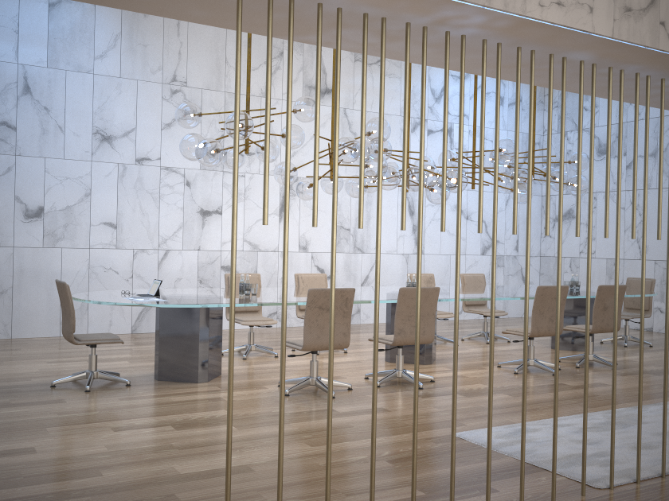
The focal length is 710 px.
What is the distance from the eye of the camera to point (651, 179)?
1245 cm

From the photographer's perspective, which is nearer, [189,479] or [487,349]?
[189,479]

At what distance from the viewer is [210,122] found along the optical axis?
10952mm

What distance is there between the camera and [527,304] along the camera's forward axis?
3.77 metres

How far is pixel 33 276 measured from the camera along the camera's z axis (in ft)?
31.8

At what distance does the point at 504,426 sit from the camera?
18.0 ft

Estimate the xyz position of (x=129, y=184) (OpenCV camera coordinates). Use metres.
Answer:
(-3.01, -0.96, 10.33)

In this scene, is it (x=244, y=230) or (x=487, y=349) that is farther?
(x=244, y=230)

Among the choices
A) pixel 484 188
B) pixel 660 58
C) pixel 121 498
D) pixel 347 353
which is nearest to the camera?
pixel 121 498

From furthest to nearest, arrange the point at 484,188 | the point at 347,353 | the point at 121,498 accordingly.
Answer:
the point at 484,188, the point at 347,353, the point at 121,498

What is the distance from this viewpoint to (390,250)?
41.8 feet

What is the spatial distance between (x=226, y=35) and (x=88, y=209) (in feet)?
11.5

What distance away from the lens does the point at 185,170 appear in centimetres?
1077

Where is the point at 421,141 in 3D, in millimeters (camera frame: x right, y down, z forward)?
(418, -522, 3394)

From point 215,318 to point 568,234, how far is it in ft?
29.8

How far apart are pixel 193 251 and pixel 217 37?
336 centimetres

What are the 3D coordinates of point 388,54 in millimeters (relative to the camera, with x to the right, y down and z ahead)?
(311, -1136, 4084)

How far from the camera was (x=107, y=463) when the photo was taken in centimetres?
437

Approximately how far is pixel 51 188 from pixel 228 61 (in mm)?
3356

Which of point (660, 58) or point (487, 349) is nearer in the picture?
point (660, 58)

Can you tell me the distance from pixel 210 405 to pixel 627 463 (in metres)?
3.25

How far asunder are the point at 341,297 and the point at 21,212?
543 cm

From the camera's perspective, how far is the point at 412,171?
7.85 meters
